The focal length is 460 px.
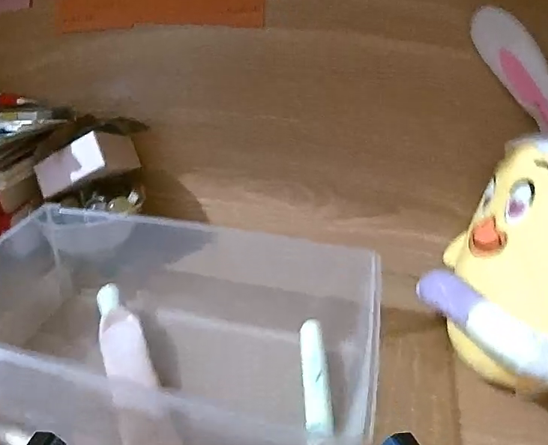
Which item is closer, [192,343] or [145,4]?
[192,343]

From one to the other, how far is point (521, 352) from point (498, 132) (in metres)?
0.204

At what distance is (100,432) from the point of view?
20.1 centimetres

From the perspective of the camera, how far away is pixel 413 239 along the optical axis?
41.1cm

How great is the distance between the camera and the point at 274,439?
0.173m

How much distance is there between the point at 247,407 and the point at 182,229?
13.1cm

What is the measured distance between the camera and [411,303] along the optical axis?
15.29 inches

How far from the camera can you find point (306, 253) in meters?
0.311

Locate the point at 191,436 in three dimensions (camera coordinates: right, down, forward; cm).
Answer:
(-3.5, 9.3, 18.4)

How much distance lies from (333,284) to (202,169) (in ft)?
0.602

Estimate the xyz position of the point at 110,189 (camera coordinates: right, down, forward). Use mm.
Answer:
(-148, -34, 408)

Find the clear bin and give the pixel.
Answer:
[147, 422]

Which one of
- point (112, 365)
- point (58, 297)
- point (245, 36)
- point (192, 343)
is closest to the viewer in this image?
point (112, 365)

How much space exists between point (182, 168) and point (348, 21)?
0.205 m

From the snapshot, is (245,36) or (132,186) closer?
(245,36)

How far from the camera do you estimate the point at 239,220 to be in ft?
1.457

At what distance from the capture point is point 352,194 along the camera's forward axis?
0.410 metres

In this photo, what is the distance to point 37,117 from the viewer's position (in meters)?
0.394
